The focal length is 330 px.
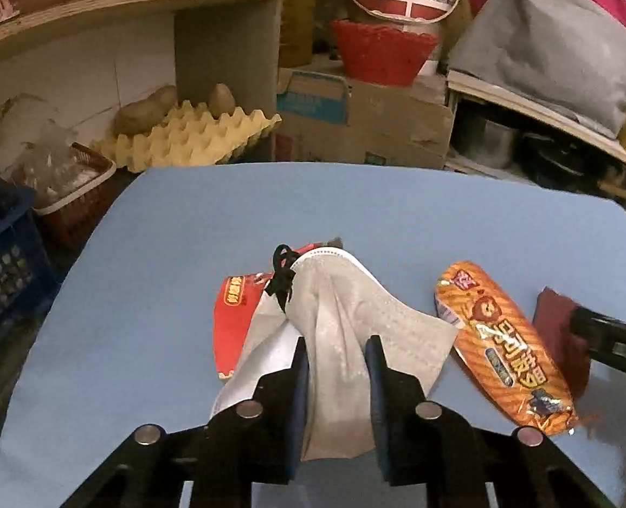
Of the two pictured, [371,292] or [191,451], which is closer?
[191,451]

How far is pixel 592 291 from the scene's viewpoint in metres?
0.23

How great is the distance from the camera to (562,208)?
335 mm

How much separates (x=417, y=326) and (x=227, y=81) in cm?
67.4

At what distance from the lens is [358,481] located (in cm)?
13.6

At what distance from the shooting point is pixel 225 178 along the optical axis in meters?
0.33

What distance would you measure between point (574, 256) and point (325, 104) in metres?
0.52

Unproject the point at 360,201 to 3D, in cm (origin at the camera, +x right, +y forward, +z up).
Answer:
(4.4, 30.8, 5.0)

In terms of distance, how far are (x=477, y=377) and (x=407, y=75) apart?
64.0 cm

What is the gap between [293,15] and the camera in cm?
62.9

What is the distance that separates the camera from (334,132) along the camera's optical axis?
0.64 metres

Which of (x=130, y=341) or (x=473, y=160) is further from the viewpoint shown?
(x=473, y=160)

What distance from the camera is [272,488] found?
0.13m

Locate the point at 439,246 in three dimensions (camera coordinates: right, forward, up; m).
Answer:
(0.106, 0.267, 0.007)

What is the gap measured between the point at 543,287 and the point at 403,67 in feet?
1.80

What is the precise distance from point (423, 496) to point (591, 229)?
0.38 meters

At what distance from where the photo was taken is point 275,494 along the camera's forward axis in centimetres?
13.0

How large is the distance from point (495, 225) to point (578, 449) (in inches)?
8.81

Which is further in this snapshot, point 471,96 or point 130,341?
point 471,96

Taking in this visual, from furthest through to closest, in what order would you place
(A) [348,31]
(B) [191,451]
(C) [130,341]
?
(A) [348,31] → (C) [130,341] → (B) [191,451]

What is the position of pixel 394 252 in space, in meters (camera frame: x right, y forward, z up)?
(0.065, 0.259, 0.002)

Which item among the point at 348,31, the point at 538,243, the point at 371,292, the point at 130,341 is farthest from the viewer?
the point at 348,31

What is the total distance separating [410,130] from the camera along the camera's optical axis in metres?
0.57
